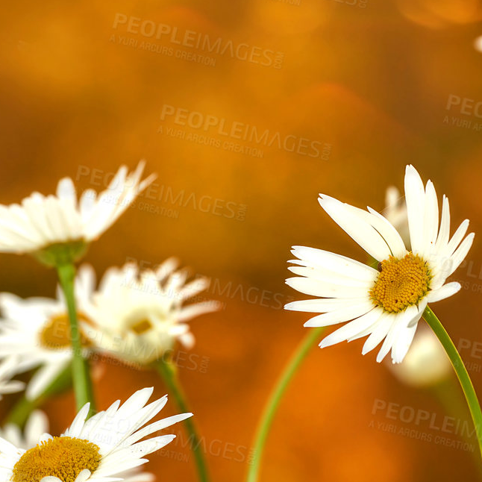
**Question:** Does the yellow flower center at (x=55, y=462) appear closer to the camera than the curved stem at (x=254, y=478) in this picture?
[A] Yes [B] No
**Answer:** [A]

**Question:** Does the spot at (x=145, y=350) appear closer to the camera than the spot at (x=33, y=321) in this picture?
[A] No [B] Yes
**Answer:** [B]

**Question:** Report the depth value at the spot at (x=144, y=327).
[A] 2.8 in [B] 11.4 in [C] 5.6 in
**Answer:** [B]

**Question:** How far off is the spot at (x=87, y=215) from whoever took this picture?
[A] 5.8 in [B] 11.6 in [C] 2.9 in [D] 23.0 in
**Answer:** [B]

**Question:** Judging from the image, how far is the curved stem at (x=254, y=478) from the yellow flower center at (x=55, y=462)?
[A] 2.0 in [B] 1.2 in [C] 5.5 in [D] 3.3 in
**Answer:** [D]

